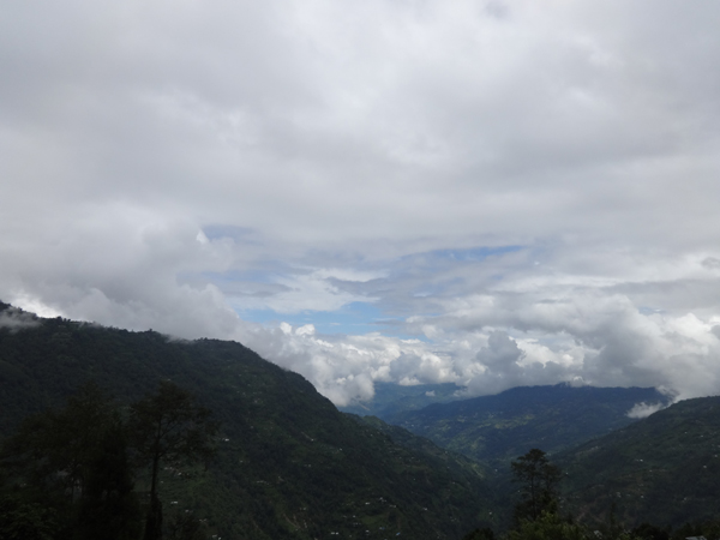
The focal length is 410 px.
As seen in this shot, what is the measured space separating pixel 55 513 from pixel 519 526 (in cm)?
7577

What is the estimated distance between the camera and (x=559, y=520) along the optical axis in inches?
2216

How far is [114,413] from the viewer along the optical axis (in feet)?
167

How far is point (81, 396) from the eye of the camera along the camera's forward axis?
172 feet

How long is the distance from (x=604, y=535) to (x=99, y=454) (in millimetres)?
68587

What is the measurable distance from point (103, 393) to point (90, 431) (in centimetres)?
817

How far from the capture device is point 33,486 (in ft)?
170

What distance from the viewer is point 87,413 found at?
49.9m

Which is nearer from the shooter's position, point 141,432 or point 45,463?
point 141,432

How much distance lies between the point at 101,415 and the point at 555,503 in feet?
232

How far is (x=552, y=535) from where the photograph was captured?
47.3m

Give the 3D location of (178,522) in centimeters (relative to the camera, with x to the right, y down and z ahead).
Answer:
(-1969, 2736, 4438)

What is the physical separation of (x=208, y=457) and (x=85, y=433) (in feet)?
57.0

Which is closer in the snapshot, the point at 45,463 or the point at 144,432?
the point at 144,432

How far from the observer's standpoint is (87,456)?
4500cm

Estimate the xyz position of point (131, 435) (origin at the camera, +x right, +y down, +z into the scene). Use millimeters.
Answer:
(-23731, 17129, 42531)

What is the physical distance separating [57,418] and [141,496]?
15.5 metres

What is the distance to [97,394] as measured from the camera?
5291 centimetres

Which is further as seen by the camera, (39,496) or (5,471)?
(5,471)

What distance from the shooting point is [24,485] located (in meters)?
58.2

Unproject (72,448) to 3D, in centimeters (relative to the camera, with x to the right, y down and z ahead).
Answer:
(-3428, 2126, 4888)
